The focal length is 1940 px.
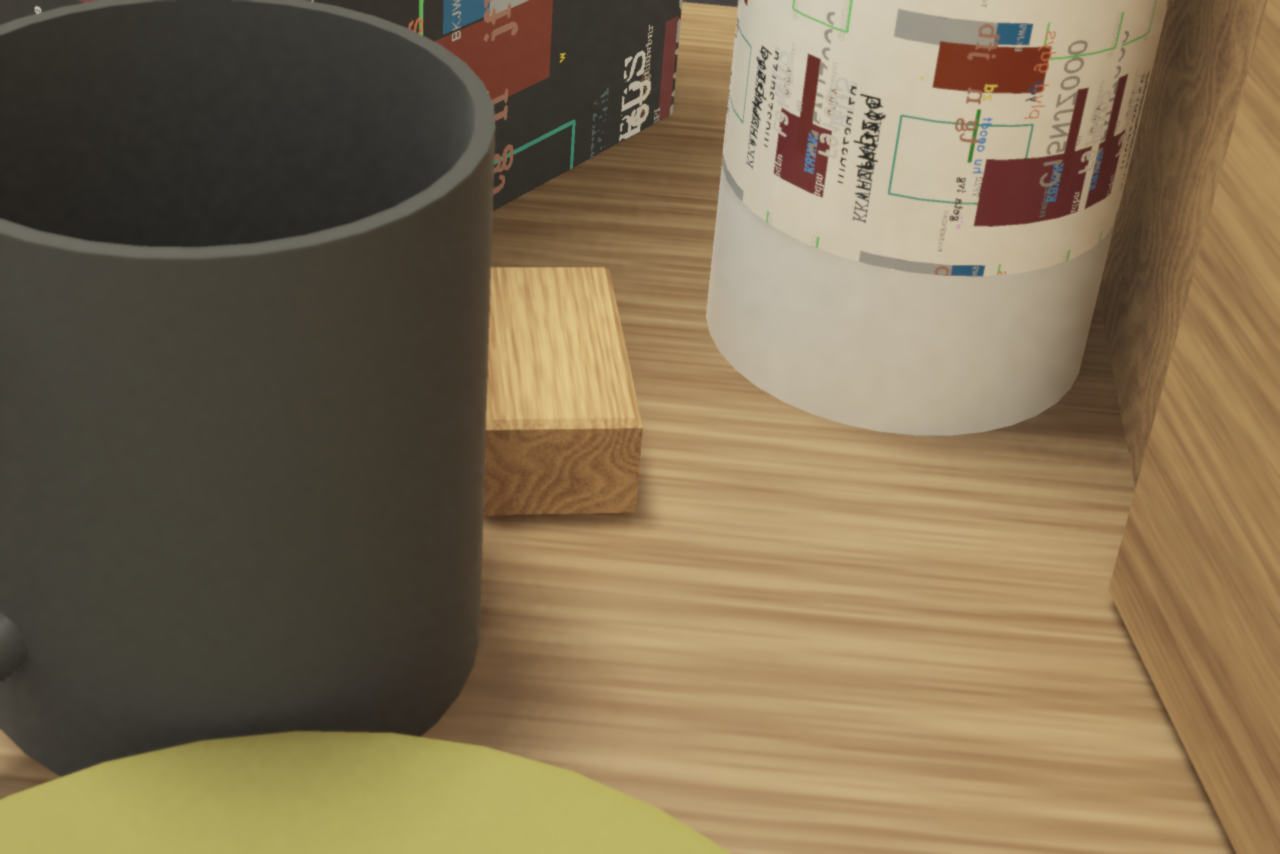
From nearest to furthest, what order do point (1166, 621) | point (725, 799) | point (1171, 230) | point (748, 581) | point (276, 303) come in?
point (276, 303), point (725, 799), point (1166, 621), point (748, 581), point (1171, 230)

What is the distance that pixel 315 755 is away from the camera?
300mm

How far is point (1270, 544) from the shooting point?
307mm

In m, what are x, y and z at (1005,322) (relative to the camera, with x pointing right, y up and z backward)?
(0.076, 0.022, -0.406)

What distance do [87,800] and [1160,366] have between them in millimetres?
228

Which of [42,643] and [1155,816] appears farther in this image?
[1155,816]

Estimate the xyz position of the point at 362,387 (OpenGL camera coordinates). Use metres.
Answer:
(-0.040, 0.006, -0.281)

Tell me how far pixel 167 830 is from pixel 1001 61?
206mm

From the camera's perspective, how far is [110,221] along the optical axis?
344 mm

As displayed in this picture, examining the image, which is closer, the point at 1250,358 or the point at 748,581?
the point at 1250,358

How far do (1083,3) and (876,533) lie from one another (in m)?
0.110

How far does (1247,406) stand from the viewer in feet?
1.032

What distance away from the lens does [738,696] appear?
347 millimetres

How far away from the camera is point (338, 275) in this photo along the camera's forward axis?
0.268 metres

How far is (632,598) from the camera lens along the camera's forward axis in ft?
1.206

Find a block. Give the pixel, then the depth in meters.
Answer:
(559, 397), 0.379 meters

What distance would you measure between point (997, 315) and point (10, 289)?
212mm

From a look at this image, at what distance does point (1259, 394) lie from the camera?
0.310m
